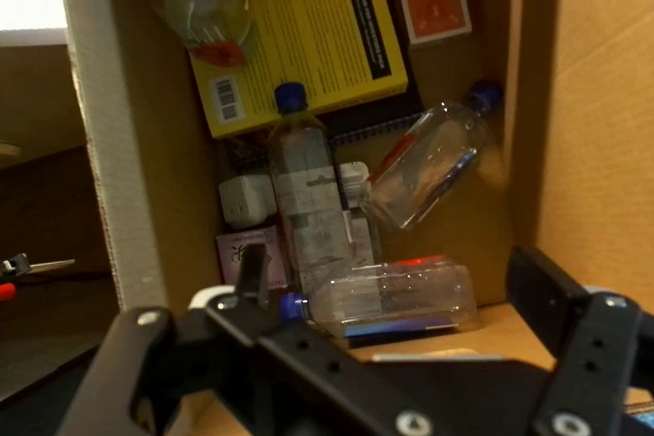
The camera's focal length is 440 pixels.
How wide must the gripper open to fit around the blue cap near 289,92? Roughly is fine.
0.03 meters.

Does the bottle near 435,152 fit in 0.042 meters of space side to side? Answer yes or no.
No.

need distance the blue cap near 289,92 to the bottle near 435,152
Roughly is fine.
0.16 meters.

